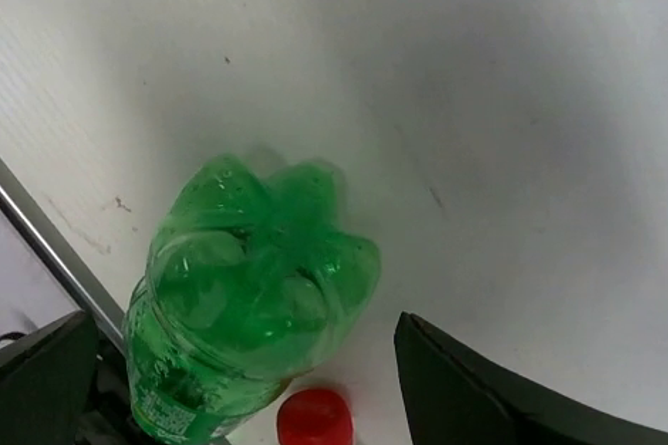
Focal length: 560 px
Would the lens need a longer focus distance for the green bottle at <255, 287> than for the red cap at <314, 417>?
no
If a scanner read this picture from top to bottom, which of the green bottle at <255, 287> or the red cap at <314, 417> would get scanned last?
the red cap
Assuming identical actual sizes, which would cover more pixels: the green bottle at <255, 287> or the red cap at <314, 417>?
the green bottle
